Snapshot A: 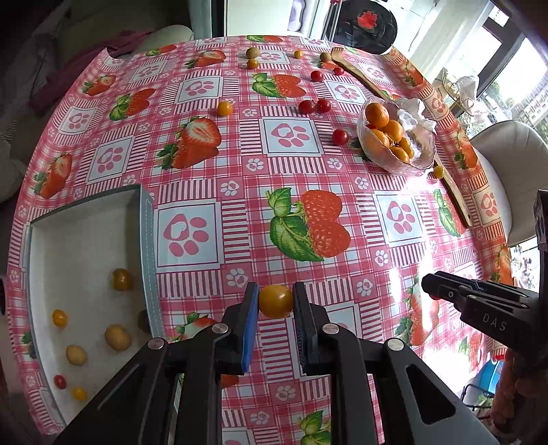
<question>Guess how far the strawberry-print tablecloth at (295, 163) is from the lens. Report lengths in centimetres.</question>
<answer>approx. 23.8 centimetres</answer>
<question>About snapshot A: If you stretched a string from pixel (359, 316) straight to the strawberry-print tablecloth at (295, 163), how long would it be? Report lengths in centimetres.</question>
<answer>approx. 18.4 centimetres</answer>
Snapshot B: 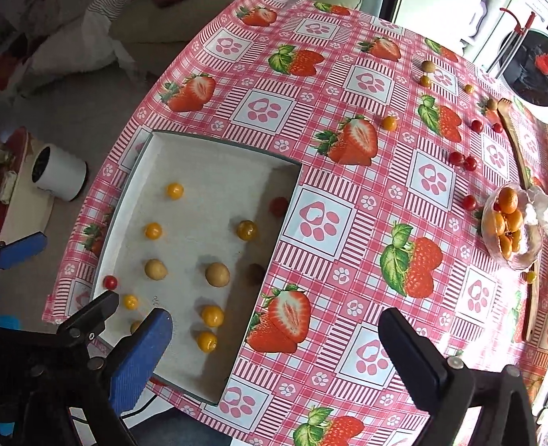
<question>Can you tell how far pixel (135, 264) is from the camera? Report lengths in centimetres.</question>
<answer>approx. 28.6 centimetres</answer>
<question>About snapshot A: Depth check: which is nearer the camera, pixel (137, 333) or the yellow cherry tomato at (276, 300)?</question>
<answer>the yellow cherry tomato at (276, 300)</answer>
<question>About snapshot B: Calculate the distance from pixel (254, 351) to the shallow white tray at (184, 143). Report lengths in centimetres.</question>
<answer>approx. 27.7 centimetres</answer>
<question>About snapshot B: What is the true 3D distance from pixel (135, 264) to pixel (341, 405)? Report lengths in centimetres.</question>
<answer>approx. 32.0 centimetres</answer>
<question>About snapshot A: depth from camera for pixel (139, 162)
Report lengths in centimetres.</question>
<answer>approx. 21.6 centimetres</answer>
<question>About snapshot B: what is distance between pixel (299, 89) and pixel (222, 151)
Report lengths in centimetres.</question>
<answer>approx. 15.4 centimetres</answer>
